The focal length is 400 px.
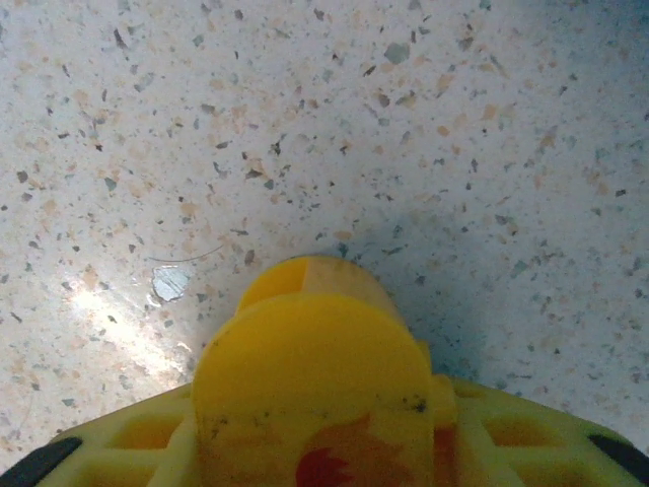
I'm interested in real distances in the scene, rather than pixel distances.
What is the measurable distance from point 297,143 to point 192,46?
0.098ft

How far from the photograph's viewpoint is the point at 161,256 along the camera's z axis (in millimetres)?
91

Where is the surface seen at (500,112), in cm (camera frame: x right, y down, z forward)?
(3.7, -2.9, 8.4)

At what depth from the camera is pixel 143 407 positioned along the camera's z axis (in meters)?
0.074

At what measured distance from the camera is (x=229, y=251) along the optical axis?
0.296 ft

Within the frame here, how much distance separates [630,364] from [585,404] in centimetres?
1.4

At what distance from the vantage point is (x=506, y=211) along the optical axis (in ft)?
0.288

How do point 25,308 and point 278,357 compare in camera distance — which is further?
point 25,308

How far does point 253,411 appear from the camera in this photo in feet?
0.211

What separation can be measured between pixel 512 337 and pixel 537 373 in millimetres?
12

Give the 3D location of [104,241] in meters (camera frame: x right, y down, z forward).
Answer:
(-0.051, -0.001, 0.090)

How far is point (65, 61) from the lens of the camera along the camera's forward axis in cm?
8.4

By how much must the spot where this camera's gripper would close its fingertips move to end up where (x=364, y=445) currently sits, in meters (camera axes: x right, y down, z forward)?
(0.005, -0.002, -0.028)

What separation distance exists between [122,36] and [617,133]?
10.8 centimetres

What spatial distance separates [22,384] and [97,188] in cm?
5.3

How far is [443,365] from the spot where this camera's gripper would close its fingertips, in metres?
0.027

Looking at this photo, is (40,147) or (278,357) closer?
(278,357)

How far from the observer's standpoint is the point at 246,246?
9.0 centimetres

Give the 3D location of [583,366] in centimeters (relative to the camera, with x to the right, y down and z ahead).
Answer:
(6.2, 2.8, 9.4)

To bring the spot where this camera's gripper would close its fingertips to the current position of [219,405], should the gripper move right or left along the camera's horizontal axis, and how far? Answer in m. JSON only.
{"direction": "left", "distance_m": 0.019}

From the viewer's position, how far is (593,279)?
0.090m

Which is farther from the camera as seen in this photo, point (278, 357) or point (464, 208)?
point (464, 208)

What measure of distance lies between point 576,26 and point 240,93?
0.234 feet

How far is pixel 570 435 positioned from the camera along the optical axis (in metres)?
0.064
